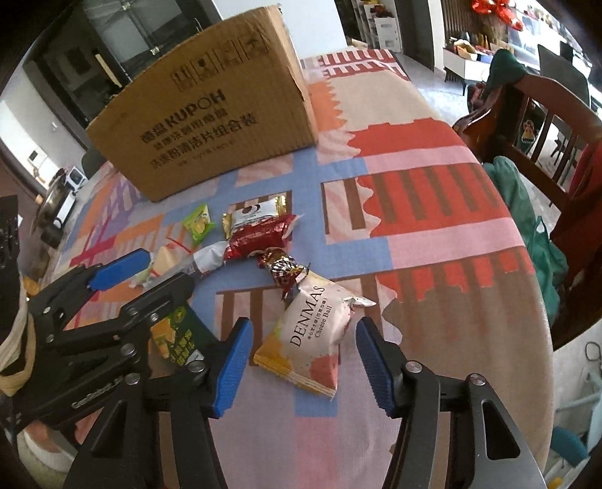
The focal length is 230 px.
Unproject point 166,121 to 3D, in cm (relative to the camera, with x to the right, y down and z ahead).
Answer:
(-12.7, -12.7, 15.9)

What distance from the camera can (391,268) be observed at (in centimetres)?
13.8

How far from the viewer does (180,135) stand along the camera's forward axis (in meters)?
0.18

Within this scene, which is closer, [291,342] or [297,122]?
[291,342]

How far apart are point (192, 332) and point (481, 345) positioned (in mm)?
188

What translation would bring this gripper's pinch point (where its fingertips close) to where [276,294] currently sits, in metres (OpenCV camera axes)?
(-0.020, -0.013, 0.023)

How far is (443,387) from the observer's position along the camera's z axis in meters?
0.06

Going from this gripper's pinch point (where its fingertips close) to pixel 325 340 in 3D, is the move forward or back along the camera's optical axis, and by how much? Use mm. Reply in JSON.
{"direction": "back", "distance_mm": 21}

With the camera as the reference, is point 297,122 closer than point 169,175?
Yes

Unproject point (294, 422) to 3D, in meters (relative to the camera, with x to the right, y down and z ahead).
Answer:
(-0.006, 0.096, 0.112)

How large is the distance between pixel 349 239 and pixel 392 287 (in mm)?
44

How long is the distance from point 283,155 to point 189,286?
6.21 inches

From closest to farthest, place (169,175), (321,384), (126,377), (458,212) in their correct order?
1. (126,377)
2. (321,384)
3. (458,212)
4. (169,175)

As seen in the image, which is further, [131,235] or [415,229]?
[131,235]

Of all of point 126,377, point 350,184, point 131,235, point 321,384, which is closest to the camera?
point 126,377

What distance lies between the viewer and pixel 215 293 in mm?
167

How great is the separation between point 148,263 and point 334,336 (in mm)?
159

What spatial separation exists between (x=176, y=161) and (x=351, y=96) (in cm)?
23.3

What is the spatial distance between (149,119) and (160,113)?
15 mm

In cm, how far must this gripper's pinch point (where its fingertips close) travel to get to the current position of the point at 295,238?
6.5

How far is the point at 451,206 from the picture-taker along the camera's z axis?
0.14 m

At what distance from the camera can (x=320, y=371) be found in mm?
109

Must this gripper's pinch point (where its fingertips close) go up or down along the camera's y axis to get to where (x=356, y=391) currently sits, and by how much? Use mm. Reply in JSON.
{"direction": "down", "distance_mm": 37}

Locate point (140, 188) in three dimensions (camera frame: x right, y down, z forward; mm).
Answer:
(-207, -88, 228)

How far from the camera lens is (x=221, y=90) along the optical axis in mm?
144

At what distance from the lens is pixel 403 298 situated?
12.8 cm

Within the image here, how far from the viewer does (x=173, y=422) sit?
1.81 inches
